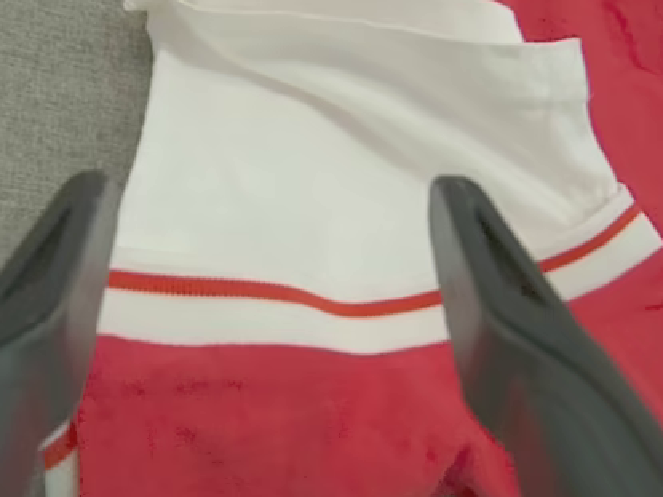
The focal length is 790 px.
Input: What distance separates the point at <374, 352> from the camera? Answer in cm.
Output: 17.2 cm
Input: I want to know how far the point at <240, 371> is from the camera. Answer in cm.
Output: 15.2 cm
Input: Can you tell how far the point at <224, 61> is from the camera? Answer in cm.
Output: 19.8 cm
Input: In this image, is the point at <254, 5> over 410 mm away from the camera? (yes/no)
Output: No
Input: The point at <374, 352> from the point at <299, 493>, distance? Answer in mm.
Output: 34 mm
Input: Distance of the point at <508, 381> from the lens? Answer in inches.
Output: 3.3 in
